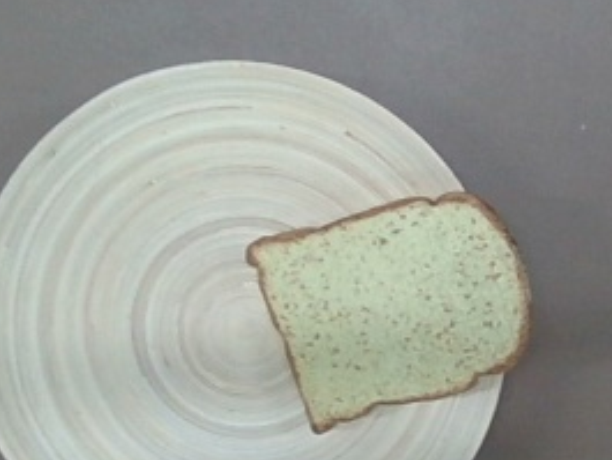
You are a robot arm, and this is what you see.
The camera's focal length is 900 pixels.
Estimate how far from the lens the spot at (375, 384) is. Measure in inches.
19.4
distance from camera to the spot at (534, 417) (inches)?
20.9
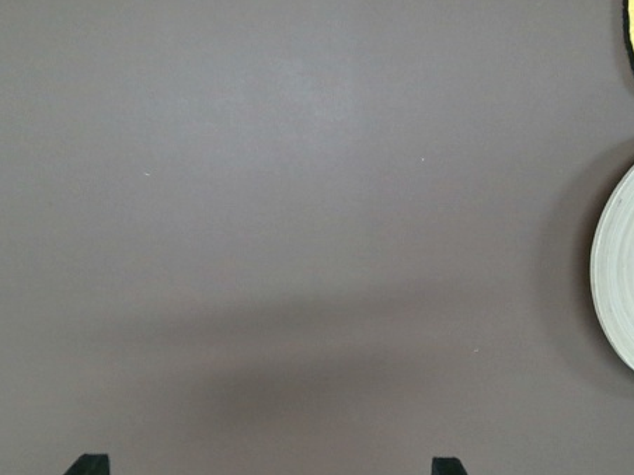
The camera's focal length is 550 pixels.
Estimate how far from the lens the spot at (265, 119) is. Measure in inches.
21.6
distance from camera to the spot at (125, 297) (inches)?
21.9
